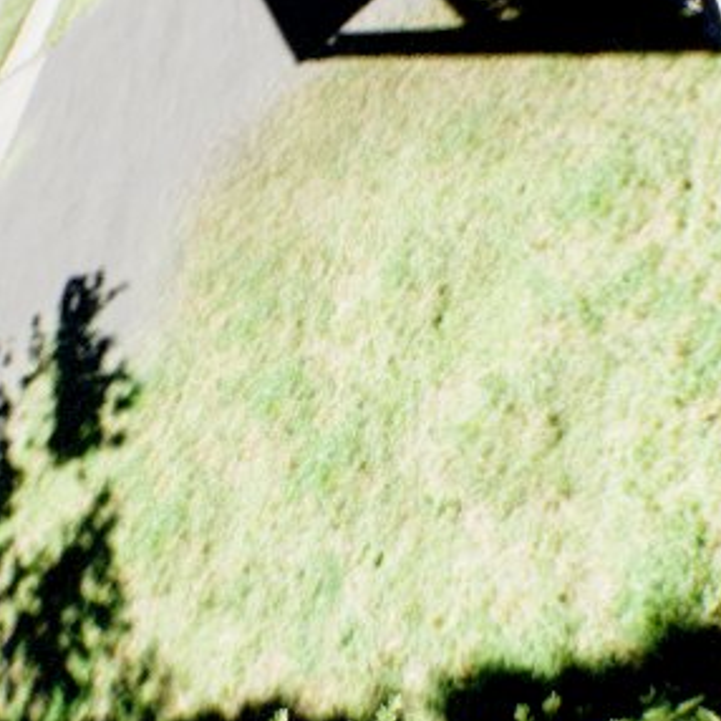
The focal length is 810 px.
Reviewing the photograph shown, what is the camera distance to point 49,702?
18.0ft

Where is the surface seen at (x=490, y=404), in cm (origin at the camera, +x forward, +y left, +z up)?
(462, -74, -26)

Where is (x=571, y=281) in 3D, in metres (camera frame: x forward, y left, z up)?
(4.75, -1.23, 0.46)

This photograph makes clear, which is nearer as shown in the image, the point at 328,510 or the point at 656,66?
the point at 328,510

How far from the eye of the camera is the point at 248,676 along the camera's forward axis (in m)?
4.60

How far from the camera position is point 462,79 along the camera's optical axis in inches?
255

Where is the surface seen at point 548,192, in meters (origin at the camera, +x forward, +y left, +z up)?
(5.24, -1.21, 1.07)

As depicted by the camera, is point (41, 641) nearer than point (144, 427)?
Yes

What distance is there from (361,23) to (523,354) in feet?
15.5

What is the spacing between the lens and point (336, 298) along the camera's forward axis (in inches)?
234

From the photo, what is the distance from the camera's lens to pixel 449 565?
4.21 meters

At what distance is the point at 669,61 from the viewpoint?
5226 millimetres

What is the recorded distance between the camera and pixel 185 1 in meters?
11.4

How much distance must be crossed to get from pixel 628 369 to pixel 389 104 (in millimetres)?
3684

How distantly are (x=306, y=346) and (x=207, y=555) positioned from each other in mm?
1622

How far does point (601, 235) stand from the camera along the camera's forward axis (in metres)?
4.80

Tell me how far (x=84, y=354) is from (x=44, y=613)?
2654mm

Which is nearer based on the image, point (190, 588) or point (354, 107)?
point (190, 588)

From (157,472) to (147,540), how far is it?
565mm

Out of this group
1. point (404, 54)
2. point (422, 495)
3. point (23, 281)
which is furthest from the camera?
point (23, 281)

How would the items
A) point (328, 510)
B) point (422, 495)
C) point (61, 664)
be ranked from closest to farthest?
1. point (422, 495)
2. point (328, 510)
3. point (61, 664)

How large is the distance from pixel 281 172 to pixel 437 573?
439cm

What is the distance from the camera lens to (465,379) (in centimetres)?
482
